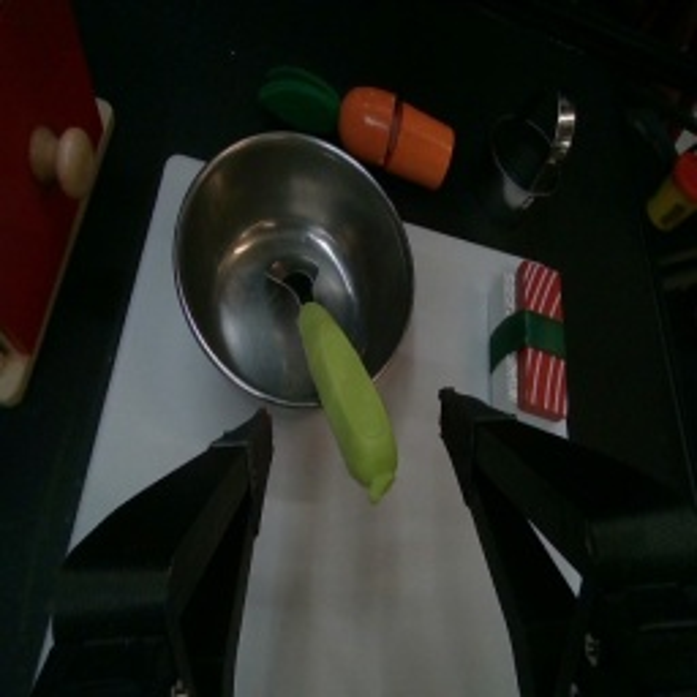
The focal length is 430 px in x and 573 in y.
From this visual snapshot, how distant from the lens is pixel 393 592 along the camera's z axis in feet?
0.716

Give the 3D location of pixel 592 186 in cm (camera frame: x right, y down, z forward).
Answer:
(20.0, -10.3, 34.9)

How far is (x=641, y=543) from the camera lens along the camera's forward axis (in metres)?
0.072

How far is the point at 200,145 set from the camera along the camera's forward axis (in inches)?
10.74

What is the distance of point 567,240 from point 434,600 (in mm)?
226

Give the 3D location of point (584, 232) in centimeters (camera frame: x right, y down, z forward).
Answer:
(18.3, -7.0, 33.1)

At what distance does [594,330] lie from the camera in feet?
0.996

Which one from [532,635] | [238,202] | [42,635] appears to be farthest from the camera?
[238,202]

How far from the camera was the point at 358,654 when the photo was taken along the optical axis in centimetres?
20.6

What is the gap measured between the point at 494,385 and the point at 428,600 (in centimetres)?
10.2

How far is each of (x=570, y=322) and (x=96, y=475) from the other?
300 millimetres

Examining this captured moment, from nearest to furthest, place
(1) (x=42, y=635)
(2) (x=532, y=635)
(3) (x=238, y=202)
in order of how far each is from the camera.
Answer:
(2) (x=532, y=635), (1) (x=42, y=635), (3) (x=238, y=202)

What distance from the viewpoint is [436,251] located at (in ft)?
0.949

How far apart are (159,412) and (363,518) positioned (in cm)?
11.3

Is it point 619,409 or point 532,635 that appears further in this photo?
point 619,409

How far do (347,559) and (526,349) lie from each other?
13.2 cm

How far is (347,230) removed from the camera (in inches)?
9.96

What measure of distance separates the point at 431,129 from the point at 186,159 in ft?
0.524

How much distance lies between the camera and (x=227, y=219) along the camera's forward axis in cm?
23.7

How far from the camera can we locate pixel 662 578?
7.2 cm

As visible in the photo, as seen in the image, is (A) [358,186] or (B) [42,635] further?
(A) [358,186]

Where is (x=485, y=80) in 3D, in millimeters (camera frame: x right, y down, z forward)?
(115, -173, 359)
